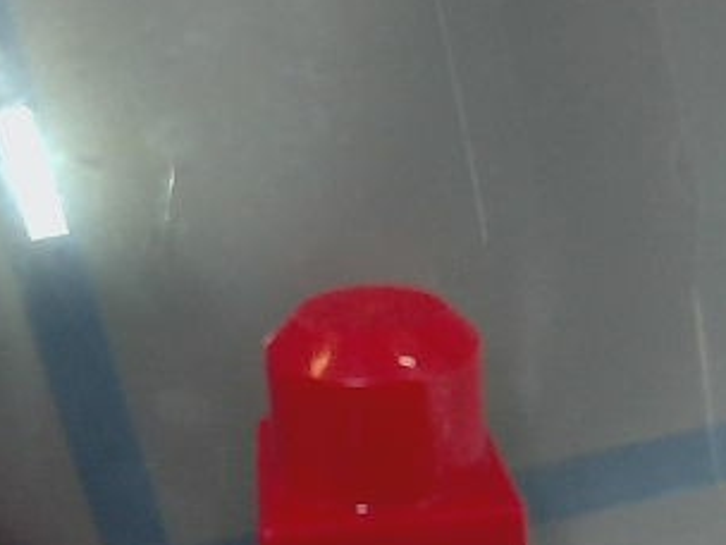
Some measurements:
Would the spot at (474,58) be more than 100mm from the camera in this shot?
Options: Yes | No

Yes

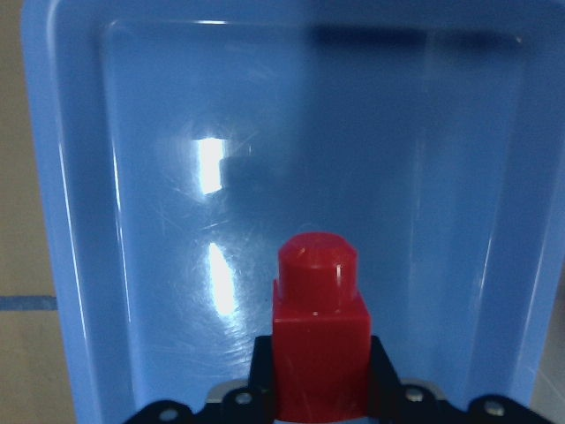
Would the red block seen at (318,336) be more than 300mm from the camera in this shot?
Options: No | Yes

No

